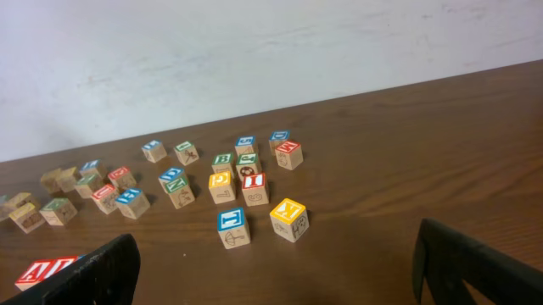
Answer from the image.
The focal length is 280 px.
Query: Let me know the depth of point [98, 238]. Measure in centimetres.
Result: approximately 37.5 cm
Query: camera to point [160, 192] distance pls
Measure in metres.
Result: approximately 0.438 m
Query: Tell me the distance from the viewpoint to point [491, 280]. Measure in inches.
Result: approximately 2.5 in
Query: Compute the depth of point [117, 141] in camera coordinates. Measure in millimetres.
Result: approximately 656 mm
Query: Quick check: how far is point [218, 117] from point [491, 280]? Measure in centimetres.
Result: approximately 60.9 cm
